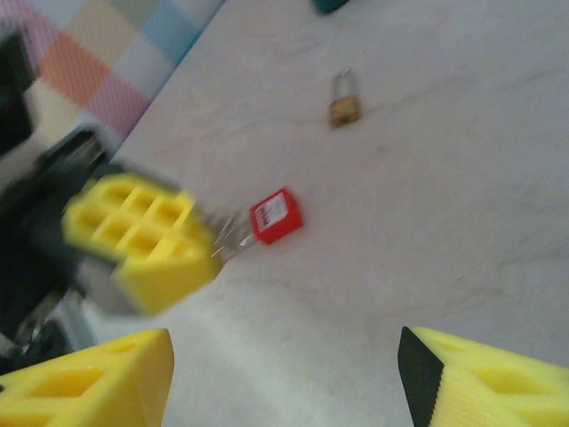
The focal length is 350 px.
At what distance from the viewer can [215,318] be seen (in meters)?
0.340

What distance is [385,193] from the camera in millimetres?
294

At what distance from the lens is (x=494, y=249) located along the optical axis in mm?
231

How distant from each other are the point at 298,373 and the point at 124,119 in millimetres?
595

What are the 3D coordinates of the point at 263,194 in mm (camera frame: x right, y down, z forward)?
(-18, -22, 376)

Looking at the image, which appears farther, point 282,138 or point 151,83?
point 151,83

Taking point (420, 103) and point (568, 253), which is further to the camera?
point (420, 103)

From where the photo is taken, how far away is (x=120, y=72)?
25.19 inches

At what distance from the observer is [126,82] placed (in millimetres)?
652

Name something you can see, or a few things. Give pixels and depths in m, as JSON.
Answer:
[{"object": "red square padlock", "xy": [276, 215], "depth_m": 0.325}]

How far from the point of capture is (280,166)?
1.245 ft

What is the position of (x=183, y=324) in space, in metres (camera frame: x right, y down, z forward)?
(-0.100, 0.113, 0.360)

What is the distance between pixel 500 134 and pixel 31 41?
65.9 centimetres

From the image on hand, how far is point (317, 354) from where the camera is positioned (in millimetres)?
267

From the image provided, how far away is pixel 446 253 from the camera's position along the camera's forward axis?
0.810ft

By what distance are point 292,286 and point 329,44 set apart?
0.300 meters

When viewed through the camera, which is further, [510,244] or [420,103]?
[420,103]

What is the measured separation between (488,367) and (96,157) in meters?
0.196
